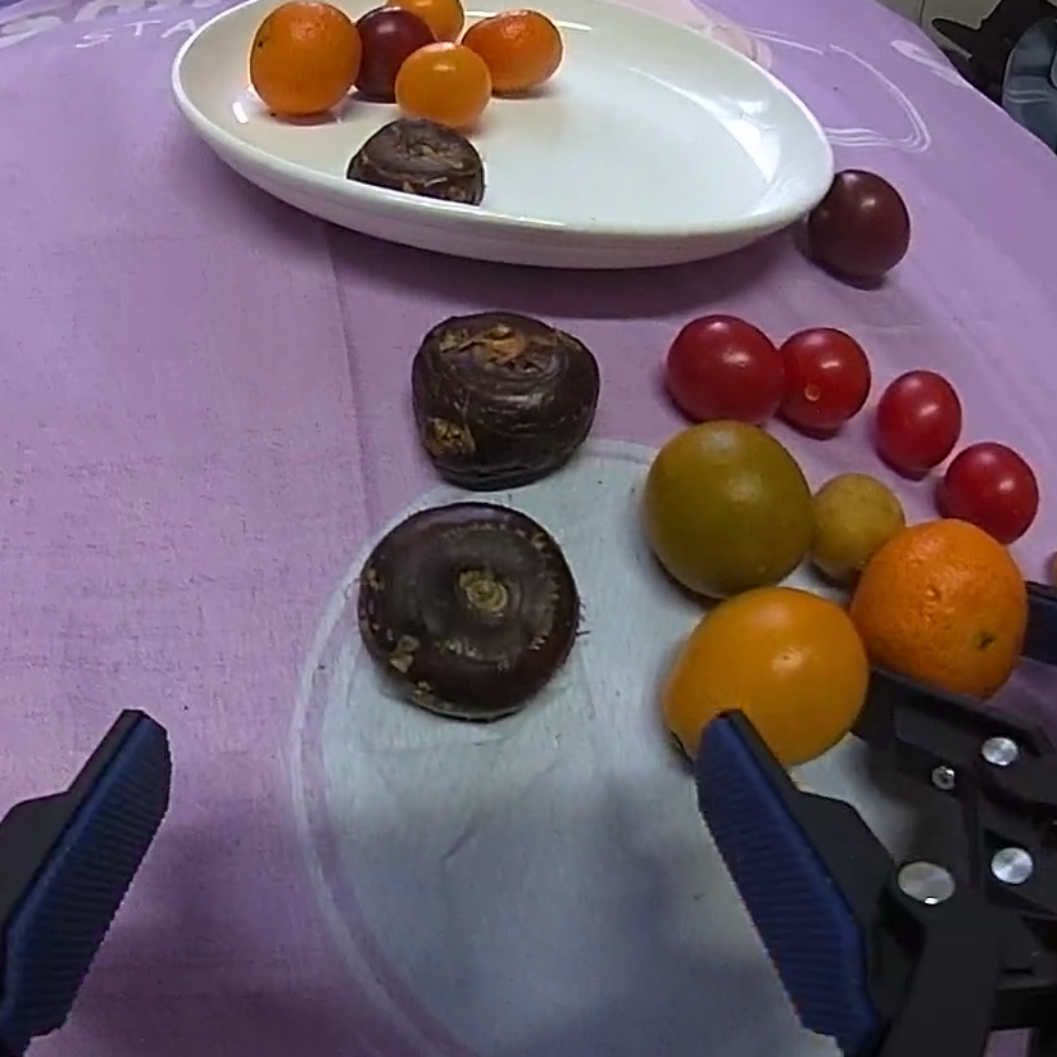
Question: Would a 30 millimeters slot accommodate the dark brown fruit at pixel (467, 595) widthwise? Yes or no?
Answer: no

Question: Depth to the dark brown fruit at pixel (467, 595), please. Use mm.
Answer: 149 millimeters

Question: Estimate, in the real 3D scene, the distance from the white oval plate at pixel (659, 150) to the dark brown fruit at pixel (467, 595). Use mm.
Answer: 228 millimeters

